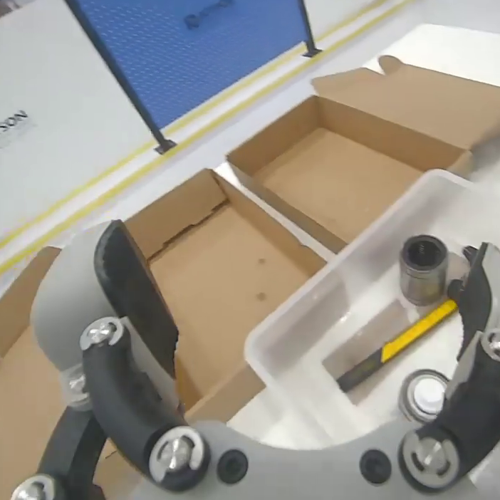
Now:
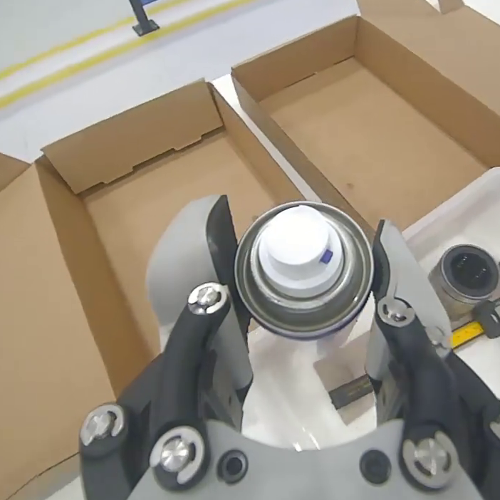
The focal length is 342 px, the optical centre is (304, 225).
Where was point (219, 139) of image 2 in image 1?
[226, 209]
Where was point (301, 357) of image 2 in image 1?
[311, 358]
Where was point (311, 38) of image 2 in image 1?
[282, 119]
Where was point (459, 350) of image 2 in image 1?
[438, 325]
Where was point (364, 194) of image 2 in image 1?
[344, 223]
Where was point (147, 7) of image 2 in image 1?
[163, 130]
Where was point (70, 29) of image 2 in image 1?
[103, 161]
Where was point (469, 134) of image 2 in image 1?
[419, 158]
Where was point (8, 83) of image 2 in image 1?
[57, 215]
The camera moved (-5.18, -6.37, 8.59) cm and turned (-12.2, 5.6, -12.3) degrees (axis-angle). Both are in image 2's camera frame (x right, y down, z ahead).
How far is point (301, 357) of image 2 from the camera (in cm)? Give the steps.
Same point in image 1: (311, 358)
Lens distortion: small
Without the rotation = (311, 358) rotated by (12.2, -5.6, 12.3) degrees = (259, 276)
Disparity in y = 276 − 357 = -81 px
Pixels from centre = 276 − 225 = 51 px
Depth = (focal length × move down − pixels from centre × move ahead) / disparity = (342 × (-6.37) − 51 × 8.59) / (-81) = (-2178.54 − 438.09) / (-81) = -2616.63 / (-81) = 32.3 cm
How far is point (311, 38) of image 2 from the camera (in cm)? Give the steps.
Same point in image 1: (282, 119)
Lens distortion: small
Without the rotation = (282, 119) rotated by (12.2, -5.6, 12.3) degrees = (278, 25)
Disparity in x = 278 − 311 = -33 px
Pixels from centre = 278 − 304 = -26 px
Depth = (focal length × move right − pixels from centre × move ahead) / disparity = (342 × (-5.18) − (-26) × 8.59) / (-33) = (-1771.56 − (-223.34)) / (-33) = -1548.22 / (-33) = 46.9 cm
